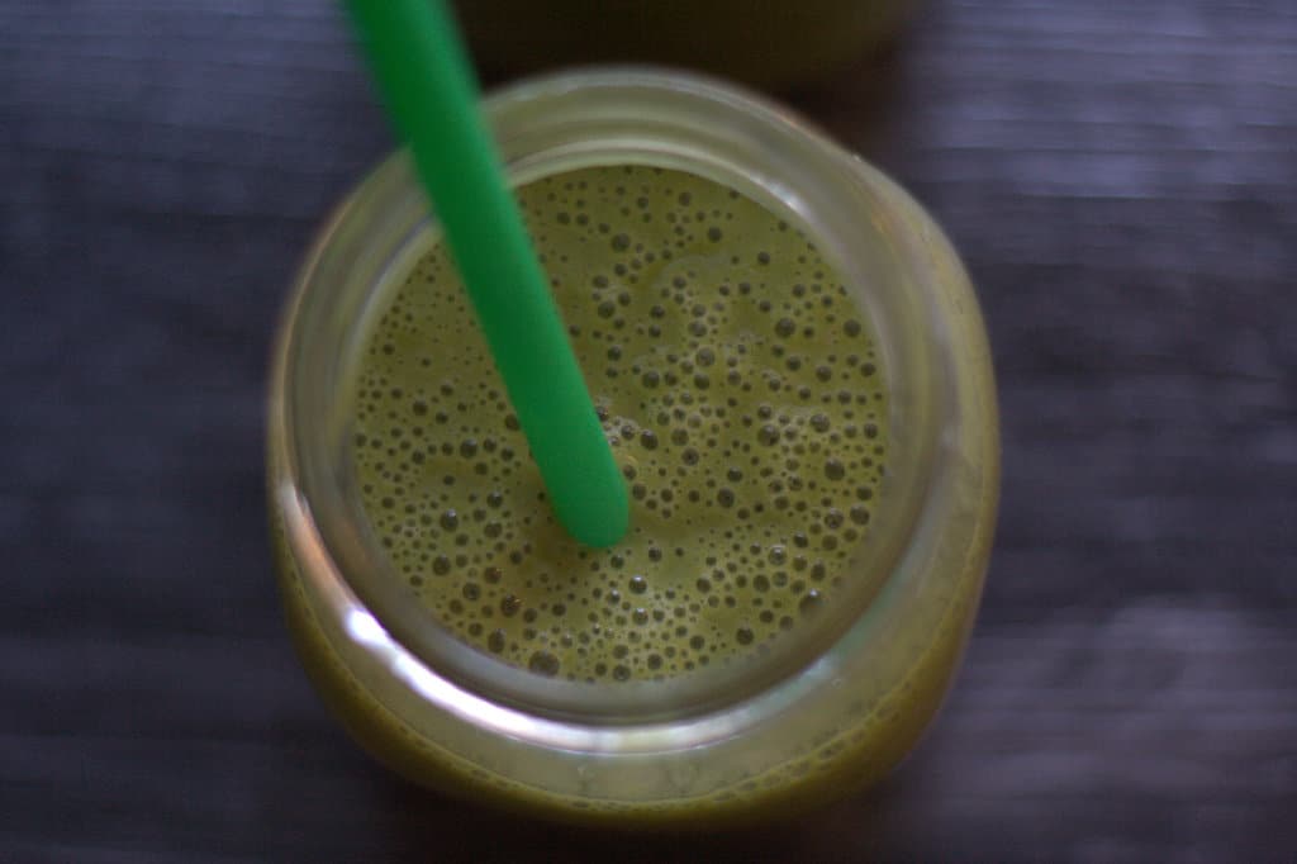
Please tell me the depth of the jar rim as seen from the camera.

220 millimetres.

Is it more than 590 millimetres from the camera to the spot at pixel 599,86? Write 1 for yes and 0 for no.

0

I want to know how far the glass jar seen at 694,717 is from the camera.

216 millimetres.

Does the spot at pixel 1220,113 appear closer to the camera than the spot at pixel 413,337 in this picture? Write 1 for yes and 0 for no.

0

The spot at pixel 877,613 — depth?

219 millimetres.

What's the spatial distance between the glass jar seen at 694,717 and the jar rim seen at 390,597?

34 millimetres.

what's the real distance the spot at pixel 599,86 to the spot at pixel 1220,113

104 millimetres.

